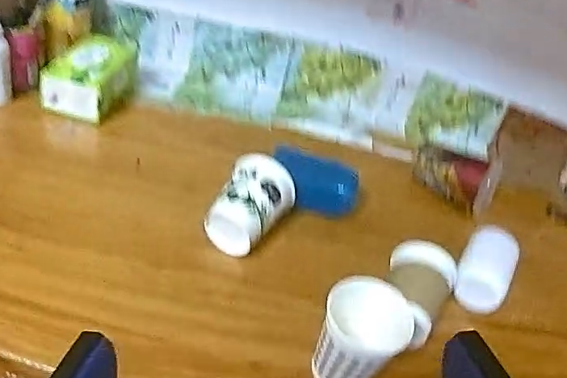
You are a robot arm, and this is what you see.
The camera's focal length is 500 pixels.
the plain white cup at column 369, row 324 is the destination; in depth from the camera, the green box at column 95, row 73 goes closer
Toward the leaf-print cup at column 257, row 196, the green box at column 95, row 73 must move in the image in this vertical direction: down.
The horizontal direction the plain white cup at column 369, row 324 must move in the image to reach the leaf-print cup at column 257, row 196 is left.
